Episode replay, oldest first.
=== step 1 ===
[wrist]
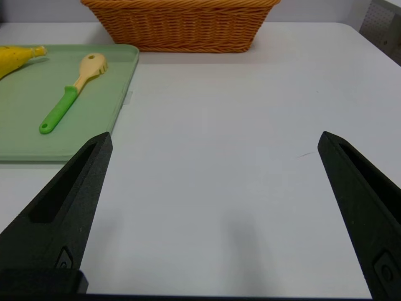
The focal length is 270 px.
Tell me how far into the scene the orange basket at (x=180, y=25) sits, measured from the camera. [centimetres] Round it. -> 41cm.
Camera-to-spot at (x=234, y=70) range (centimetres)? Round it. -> 41cm.
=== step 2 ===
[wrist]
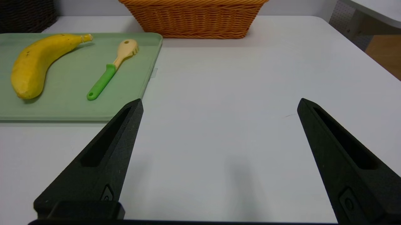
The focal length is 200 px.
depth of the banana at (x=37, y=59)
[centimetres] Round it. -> 32cm.
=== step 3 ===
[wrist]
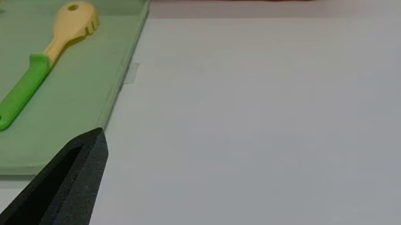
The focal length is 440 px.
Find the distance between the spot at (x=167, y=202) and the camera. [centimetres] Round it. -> 24cm.
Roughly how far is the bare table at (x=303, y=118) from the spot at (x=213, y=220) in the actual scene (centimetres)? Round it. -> 11cm.
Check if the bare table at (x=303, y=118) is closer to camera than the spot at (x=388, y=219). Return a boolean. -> False
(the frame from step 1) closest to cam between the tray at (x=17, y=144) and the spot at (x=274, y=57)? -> The tray at (x=17, y=144).
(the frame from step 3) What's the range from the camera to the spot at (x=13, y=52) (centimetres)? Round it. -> 39cm.
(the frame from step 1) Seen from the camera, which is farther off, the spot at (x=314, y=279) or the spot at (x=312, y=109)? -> The spot at (x=312, y=109).
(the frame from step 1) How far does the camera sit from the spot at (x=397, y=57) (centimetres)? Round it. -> 88cm.
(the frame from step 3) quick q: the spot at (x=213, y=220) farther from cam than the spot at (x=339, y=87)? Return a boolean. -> False
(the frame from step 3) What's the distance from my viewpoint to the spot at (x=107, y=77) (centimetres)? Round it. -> 35cm.
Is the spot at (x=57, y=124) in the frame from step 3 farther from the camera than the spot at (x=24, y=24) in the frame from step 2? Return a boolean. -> False
